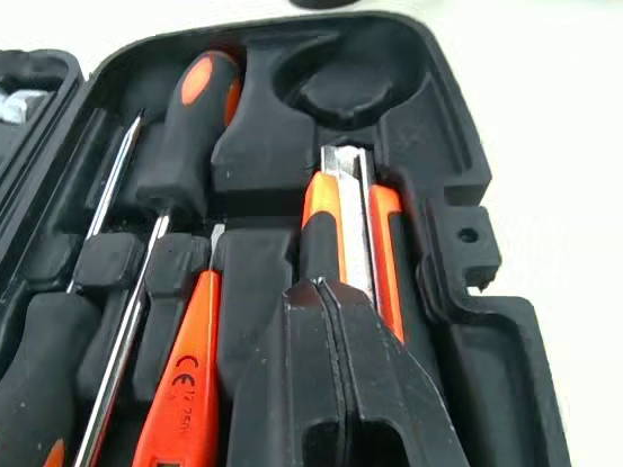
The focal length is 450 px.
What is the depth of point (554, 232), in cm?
13.8
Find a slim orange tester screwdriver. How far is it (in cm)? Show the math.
Location: (183, 405)
Edges: (153, 401), (219, 417)
Apparent span = √((219 - 153)² + (417 - 401)²) = 68 px
Actual span ≈ 1.6 cm
Distance = focal length · actual span / apparent span = 450 · 1.6 / 68 = 10.6 cm
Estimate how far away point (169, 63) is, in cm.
19.7
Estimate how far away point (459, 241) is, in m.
0.11
